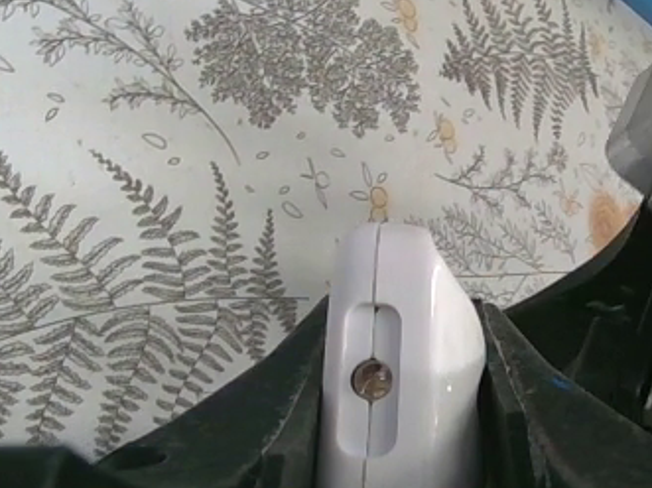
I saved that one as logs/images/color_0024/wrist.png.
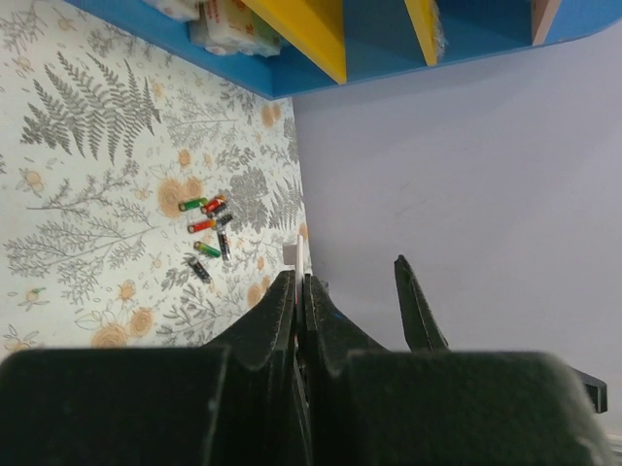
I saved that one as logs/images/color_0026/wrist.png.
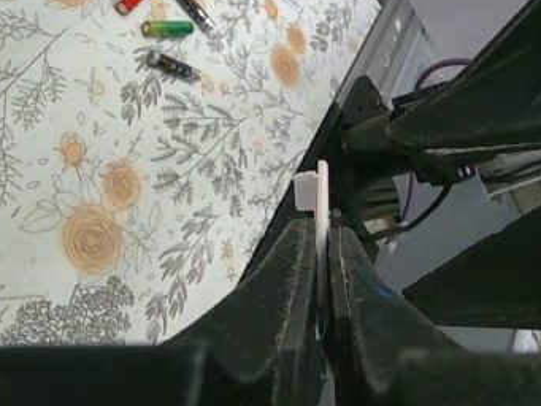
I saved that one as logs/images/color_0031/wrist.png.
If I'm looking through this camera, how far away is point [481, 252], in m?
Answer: 0.203m
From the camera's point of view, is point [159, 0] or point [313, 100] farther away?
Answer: point [313, 100]
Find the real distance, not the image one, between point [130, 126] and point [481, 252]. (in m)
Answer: 0.279m
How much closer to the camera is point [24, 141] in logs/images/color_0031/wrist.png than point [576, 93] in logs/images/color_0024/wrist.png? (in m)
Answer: 0.090m
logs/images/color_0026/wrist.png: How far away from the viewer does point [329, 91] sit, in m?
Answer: 0.764m
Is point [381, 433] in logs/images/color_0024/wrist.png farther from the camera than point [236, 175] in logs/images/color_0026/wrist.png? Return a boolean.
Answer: false
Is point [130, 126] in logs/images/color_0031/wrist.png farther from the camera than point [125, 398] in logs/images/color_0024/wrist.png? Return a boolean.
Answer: true
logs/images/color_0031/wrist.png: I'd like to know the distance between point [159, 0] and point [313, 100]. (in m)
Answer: 0.183m
